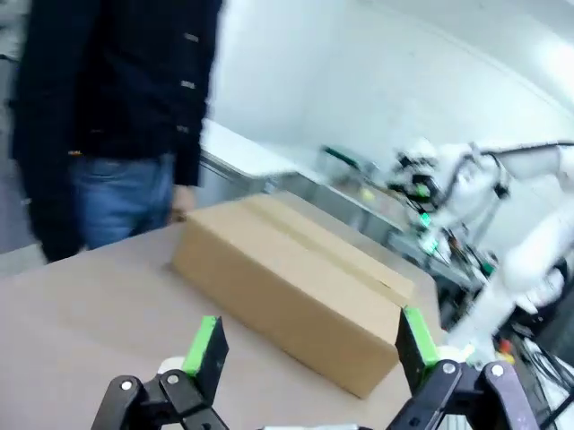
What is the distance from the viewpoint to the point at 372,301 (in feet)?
1.45

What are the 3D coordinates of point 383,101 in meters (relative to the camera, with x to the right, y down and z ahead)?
(1.009, -1.240, 3.167)

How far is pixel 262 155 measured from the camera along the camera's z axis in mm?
1388

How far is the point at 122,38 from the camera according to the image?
1.298ft

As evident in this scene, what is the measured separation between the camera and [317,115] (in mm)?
3433

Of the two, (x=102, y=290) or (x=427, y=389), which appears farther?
(x=102, y=290)

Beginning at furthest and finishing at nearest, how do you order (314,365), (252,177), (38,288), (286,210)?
(252,177) > (286,210) > (314,365) > (38,288)

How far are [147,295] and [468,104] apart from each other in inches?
135.48

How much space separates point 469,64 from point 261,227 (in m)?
3.35

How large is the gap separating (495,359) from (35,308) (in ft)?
3.44

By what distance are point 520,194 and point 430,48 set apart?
1.79 m

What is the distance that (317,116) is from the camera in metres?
3.44

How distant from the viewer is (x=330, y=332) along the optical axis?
392 mm

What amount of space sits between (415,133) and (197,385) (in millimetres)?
3439

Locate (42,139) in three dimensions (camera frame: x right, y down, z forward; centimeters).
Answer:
(-35.0, -11.5, 36.3)

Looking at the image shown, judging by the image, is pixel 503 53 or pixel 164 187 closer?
pixel 164 187

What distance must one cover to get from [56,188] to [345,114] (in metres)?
3.26

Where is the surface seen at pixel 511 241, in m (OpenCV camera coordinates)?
(2.376, 0.229, 2.878)

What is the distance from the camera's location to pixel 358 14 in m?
2.99

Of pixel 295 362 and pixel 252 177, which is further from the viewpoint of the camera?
pixel 252 177

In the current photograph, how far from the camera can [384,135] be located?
3.24m

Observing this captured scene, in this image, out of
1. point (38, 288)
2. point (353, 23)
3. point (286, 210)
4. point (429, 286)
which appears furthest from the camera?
point (353, 23)

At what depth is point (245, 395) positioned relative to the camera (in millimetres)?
331
